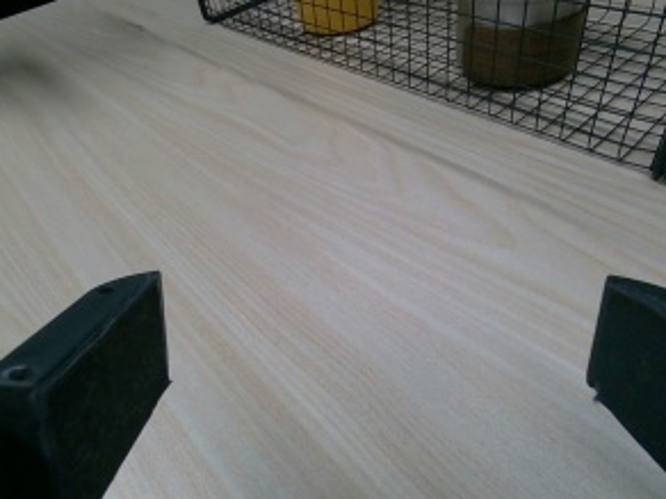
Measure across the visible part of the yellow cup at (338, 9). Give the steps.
True span ≈ 5.6 cm
Edge pixels: (299, 9), (377, 9)
Span in the image = 377 − 299 = 78 px
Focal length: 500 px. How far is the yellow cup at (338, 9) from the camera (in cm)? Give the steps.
Depth = focal length × true span / span in the image = 500 × 5.6 / 78 = 35.9 cm
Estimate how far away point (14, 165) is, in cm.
29.1
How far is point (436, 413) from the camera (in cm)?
14.6
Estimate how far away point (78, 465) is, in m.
0.064
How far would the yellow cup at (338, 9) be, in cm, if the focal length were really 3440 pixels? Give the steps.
Depth = focal length × true span / span in the image = 3440 × 5.6 / 78 = 247.0 cm
